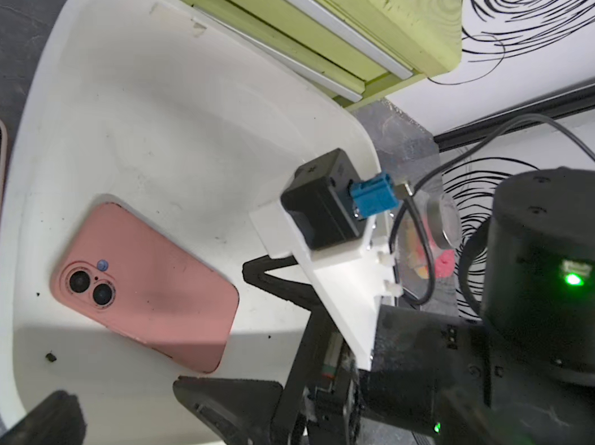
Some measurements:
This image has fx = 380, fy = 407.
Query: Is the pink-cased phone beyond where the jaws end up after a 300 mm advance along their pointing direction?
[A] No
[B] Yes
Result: A
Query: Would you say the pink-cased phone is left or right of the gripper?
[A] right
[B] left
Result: B
